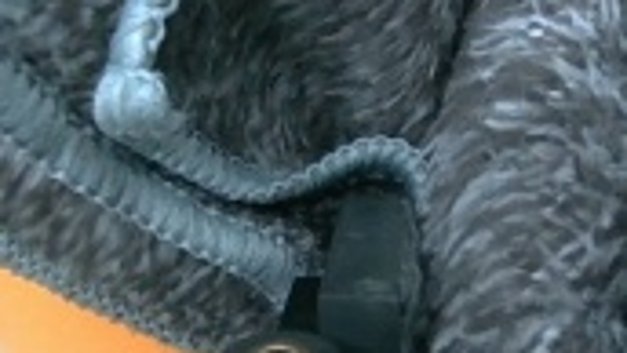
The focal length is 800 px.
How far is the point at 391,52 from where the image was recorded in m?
0.09

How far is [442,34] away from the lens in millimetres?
90

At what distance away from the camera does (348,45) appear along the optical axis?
88 millimetres

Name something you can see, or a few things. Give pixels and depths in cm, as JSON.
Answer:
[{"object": "bunched grey fuzzy cloth", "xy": [596, 20], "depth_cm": 8.0}]

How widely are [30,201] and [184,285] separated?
0.02 m

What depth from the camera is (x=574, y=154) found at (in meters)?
0.08

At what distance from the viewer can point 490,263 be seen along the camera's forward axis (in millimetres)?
77

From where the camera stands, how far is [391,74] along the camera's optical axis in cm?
9.0

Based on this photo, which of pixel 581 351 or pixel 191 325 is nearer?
pixel 581 351

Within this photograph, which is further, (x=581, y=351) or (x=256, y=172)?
(x=256, y=172)

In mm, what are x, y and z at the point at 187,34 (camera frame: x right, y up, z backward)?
(-12, 14, -83)

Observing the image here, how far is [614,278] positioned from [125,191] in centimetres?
5.1

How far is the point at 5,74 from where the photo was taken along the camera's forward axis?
7.9 cm

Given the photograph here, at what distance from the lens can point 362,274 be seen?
0.253ft

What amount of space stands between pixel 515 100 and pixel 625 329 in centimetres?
2.6

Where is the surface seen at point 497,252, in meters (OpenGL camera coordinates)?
(0.018, -0.008, -0.077)
